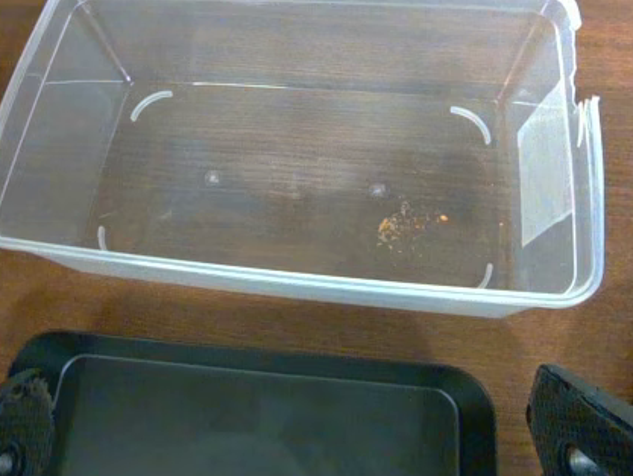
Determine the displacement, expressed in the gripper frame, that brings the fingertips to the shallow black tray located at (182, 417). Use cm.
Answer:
The gripper should go 6.9 centimetres left, 16.9 centimetres down and 14.6 centimetres forward.
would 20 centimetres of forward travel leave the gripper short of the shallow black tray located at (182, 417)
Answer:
Nope
